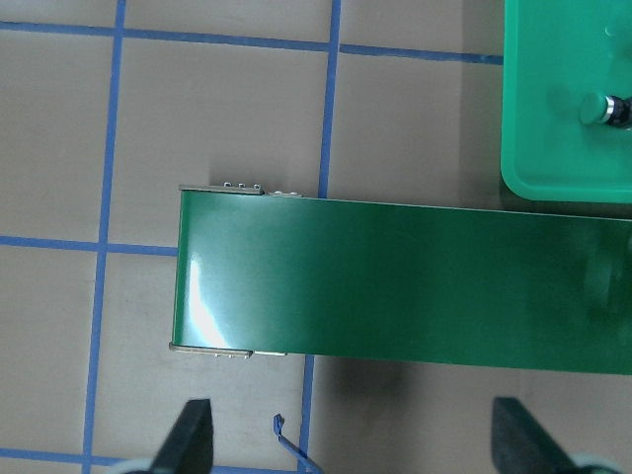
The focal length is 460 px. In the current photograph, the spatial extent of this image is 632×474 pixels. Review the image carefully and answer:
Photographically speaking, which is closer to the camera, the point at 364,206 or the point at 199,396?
the point at 364,206

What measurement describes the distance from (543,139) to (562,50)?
0.10 m

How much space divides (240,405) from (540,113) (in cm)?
46.4

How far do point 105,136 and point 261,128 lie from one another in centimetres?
17.4

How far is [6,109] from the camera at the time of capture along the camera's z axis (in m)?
0.51

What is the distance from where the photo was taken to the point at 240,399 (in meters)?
0.51

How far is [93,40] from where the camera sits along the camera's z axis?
508 mm

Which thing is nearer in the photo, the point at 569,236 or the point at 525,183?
the point at 569,236

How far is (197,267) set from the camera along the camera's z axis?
1.430 ft

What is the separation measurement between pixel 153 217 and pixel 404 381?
33.2cm

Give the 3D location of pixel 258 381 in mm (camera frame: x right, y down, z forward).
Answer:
(-69, 161, 506)

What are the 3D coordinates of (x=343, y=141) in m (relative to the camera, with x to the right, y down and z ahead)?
(0.025, -0.105, 0.507)

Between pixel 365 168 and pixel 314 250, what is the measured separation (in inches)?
5.04

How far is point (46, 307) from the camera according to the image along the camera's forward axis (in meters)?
0.51

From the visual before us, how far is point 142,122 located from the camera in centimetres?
50.8

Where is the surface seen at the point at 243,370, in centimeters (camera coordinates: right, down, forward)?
(-8.5, 14.9, 50.6)

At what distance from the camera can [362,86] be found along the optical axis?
50.7 centimetres

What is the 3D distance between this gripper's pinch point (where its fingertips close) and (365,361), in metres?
0.36

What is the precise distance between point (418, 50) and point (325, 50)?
0.10m

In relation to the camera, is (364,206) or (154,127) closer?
(364,206)

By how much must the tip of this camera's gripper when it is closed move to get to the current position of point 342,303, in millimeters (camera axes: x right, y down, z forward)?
(9, 6, 274)

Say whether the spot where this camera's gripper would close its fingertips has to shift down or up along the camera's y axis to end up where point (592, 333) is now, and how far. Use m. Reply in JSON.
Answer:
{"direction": "down", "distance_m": 0.034}

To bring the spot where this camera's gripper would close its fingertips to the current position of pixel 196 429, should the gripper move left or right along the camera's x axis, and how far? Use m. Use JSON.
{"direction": "left", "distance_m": 0.046}

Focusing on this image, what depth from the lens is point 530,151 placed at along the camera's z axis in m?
0.51

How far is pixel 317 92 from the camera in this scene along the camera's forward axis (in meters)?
0.51
